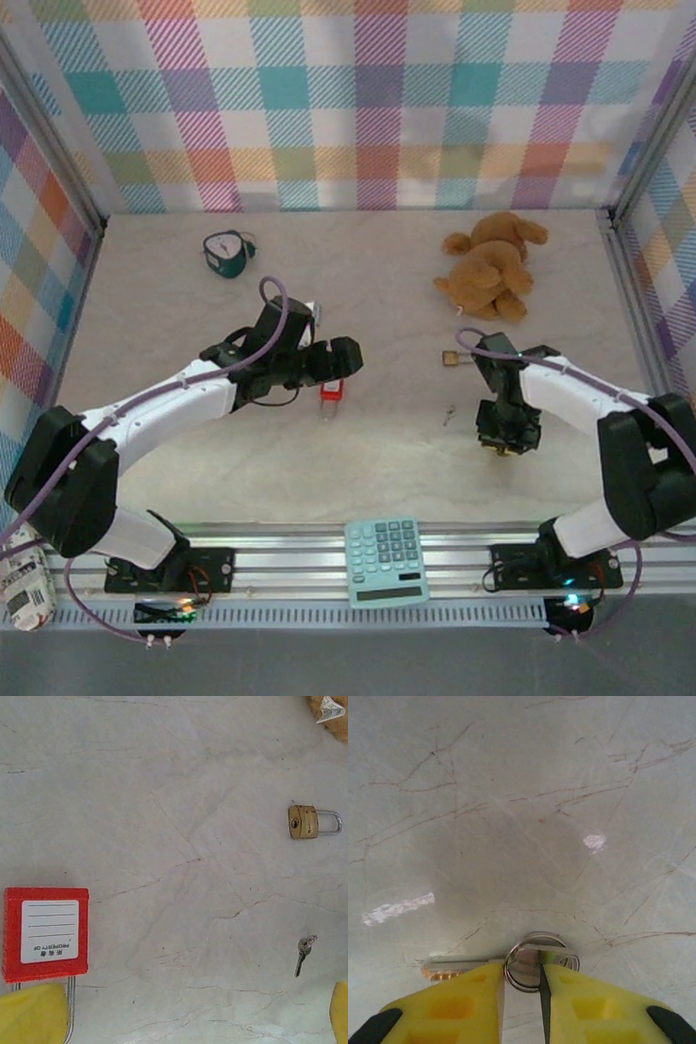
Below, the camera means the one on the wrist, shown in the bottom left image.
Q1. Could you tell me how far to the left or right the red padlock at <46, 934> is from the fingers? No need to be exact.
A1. left 7 centimeters

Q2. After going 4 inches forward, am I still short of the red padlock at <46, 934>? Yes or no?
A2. no

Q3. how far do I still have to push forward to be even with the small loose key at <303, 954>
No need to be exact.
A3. approximately 17 centimeters

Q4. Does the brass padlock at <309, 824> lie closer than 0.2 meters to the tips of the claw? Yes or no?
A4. no

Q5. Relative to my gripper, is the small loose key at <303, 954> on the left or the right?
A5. right

